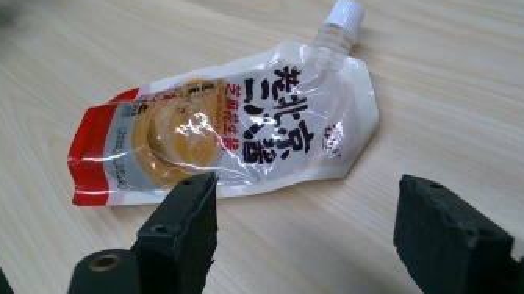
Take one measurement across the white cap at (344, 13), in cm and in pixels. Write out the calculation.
Real span ≈ 1.5 cm
Edges: (334, 8), (360, 23)
Span in the image = √((360 - 334)² + (23 - 8)²) = 30 px
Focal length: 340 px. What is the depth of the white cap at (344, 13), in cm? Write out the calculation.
Distance from the camera = focal length × real span / span in the image = 340 × 1.5 / 30 = 17.0 cm
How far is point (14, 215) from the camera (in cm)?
21.6
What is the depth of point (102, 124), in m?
0.189
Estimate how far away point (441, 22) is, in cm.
18.2
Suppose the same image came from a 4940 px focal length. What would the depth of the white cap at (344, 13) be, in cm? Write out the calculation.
Distance from the camera = focal length × real span / span in the image = 4940 × 1.5 / 30 = 247.0 cm
